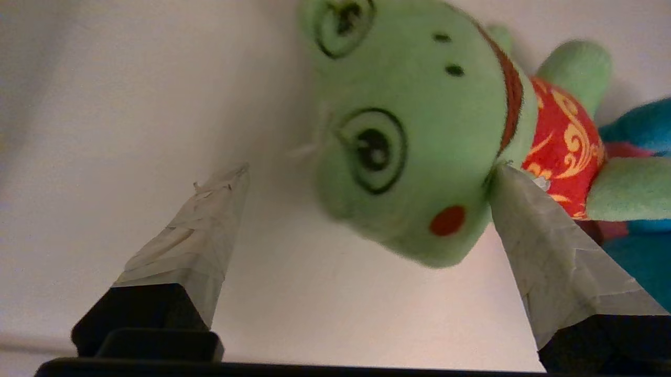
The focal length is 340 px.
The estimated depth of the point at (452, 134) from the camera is 12.1cm.
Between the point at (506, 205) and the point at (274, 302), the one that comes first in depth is the point at (506, 205).
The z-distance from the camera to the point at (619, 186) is 16.3cm.
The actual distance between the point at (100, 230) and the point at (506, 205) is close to 16.7cm.
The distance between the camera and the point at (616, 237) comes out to 20.7cm.
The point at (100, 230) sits 15.0cm from the camera.
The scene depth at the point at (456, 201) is 12.9cm.
